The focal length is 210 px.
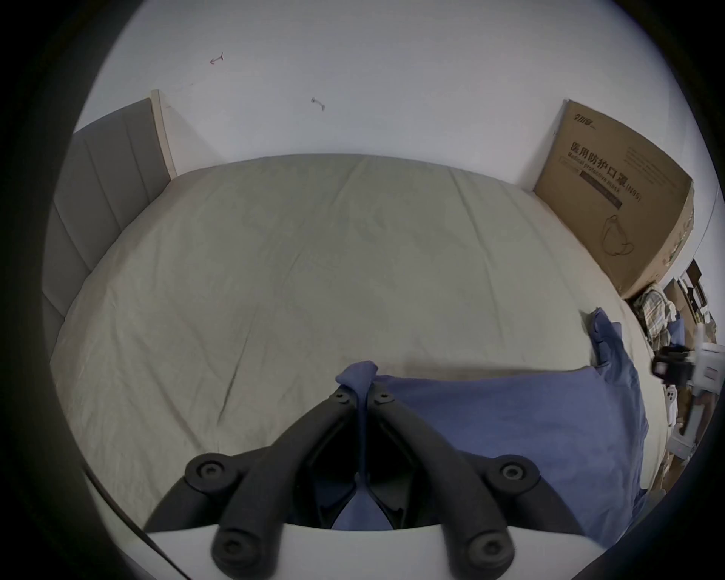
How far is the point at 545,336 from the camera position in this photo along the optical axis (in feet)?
0.738

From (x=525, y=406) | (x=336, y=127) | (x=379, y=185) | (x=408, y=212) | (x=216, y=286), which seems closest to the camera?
(x=525, y=406)

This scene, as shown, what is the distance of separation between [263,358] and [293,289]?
0.088 meters

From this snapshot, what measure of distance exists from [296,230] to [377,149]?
510 millimetres

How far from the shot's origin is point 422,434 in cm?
6.2

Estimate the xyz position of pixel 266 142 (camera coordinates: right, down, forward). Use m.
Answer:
(-0.322, -0.495, 0.558)

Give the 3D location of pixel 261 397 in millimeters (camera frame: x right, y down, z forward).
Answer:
(-90, 95, 162)

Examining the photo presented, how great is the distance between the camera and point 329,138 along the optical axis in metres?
0.575

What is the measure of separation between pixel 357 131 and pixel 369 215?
0.436m

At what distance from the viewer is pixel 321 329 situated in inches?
8.38

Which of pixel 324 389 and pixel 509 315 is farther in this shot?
pixel 509 315

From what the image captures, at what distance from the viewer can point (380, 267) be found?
0.900ft

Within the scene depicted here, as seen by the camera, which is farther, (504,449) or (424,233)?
(424,233)

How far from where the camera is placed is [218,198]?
38.3 centimetres

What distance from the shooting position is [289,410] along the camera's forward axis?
0.159 metres

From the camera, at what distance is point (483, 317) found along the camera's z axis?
0.782 ft

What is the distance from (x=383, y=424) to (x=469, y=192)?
60.1 cm

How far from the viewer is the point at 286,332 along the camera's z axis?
206mm

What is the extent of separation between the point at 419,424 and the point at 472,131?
850 millimetres

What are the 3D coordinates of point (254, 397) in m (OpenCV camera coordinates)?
(-0.097, 0.096, 0.161)

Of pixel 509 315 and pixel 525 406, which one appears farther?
pixel 509 315

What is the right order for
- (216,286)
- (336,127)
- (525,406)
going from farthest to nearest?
(336,127)
(216,286)
(525,406)

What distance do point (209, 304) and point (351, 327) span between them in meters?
0.174
